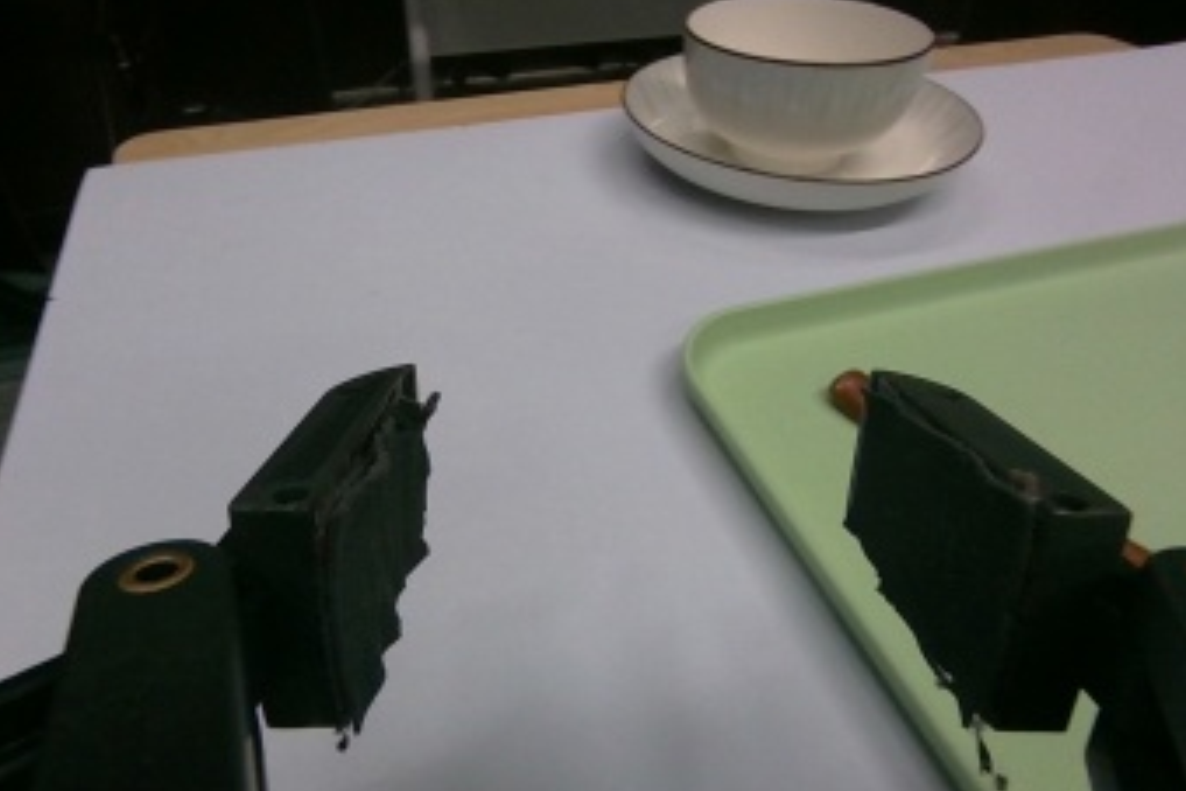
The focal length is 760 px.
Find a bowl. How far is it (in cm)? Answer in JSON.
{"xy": [823, 92], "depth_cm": 32.4}
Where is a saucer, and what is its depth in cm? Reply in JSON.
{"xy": [942, 127], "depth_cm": 38.7}
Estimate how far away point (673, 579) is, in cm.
21.1
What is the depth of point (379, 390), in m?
0.10
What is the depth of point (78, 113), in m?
1.24
